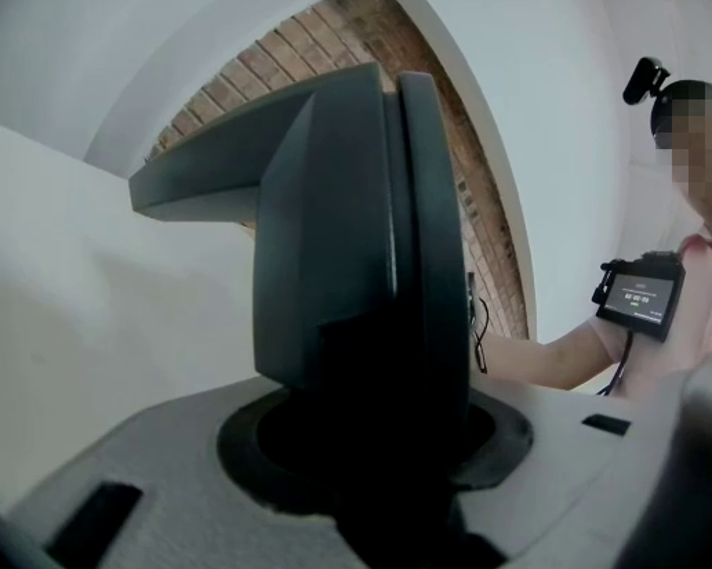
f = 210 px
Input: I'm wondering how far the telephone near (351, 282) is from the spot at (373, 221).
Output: 0.8 inches
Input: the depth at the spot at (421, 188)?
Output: 2.4 inches
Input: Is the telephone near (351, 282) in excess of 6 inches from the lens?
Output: No
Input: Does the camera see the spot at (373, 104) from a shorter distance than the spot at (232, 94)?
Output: Yes
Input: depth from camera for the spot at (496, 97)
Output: 13.9 inches
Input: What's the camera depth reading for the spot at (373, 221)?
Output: 2.5 inches
